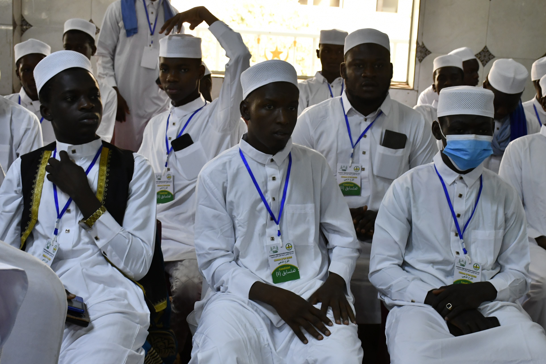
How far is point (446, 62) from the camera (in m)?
4.936
